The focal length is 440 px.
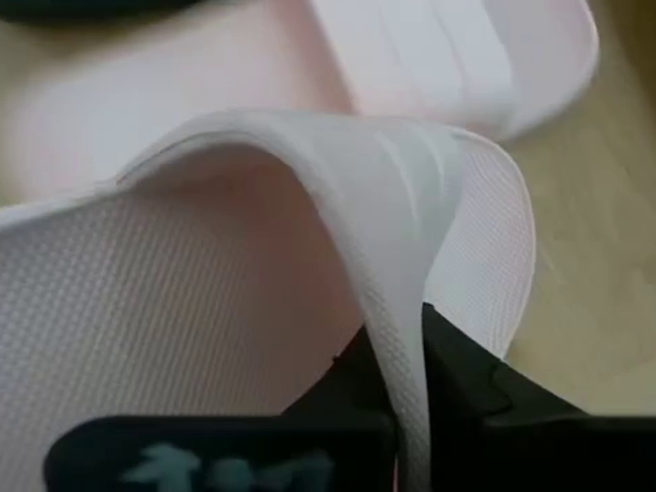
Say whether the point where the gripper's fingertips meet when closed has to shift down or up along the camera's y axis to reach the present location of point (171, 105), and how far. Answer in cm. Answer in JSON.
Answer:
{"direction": "up", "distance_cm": 8.2}

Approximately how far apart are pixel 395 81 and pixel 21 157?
19.0 centimetres

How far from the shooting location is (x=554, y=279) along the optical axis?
216mm

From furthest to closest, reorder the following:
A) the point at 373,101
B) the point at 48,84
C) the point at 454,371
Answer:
1. the point at 48,84
2. the point at 373,101
3. the point at 454,371

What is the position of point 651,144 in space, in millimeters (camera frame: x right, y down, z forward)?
(171, -54, 220)

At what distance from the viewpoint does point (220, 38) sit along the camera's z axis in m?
0.20

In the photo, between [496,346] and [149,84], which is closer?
[496,346]

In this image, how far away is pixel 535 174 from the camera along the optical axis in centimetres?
22.1

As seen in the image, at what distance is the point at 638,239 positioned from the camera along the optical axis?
0.709 ft

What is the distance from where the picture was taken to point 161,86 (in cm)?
20.7

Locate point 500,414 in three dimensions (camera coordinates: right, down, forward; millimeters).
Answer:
(22, 22, 55)

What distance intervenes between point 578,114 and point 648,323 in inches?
4.49

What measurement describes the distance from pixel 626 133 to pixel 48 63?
301mm

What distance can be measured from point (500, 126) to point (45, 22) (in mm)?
221

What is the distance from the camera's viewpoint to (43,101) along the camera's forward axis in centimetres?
22.3

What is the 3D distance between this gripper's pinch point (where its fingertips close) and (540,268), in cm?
14.2

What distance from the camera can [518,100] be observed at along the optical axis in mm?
190

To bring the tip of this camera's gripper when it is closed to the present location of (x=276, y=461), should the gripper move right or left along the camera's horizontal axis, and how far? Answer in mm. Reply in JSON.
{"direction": "left", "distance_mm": 22}

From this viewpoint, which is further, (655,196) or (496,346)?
(655,196)

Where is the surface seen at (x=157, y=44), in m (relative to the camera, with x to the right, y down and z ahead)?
(-0.079, -0.094, 0.211)

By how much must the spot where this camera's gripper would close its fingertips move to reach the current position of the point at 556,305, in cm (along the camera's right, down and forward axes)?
(9.8, 1.1, 10.7)

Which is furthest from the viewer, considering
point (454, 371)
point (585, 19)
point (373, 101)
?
point (585, 19)

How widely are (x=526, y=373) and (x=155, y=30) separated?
0.24 meters

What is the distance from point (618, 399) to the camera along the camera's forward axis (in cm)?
21.0

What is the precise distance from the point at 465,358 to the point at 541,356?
16.8 centimetres

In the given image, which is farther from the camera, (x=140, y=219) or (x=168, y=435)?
(x=140, y=219)

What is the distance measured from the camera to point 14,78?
0.765ft
